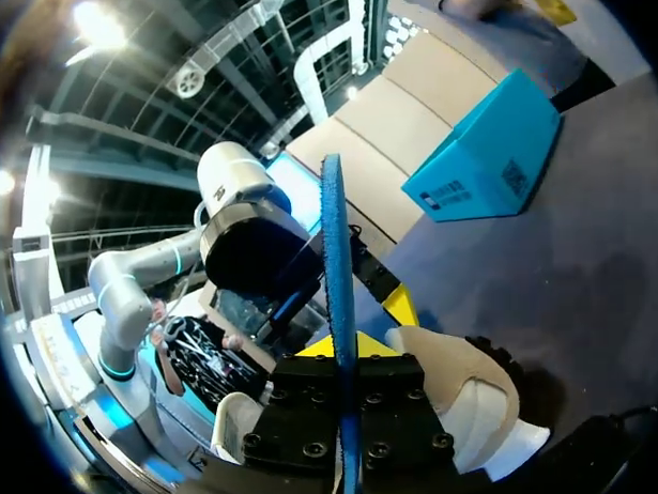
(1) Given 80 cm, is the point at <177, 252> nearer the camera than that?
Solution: Yep.
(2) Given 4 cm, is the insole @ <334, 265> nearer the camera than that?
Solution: Nope.
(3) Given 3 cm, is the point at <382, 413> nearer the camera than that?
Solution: Nope.
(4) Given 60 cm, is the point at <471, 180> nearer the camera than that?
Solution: Yep.
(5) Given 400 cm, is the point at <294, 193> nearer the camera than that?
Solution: Yep.
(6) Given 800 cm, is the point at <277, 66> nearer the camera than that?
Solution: Yep.
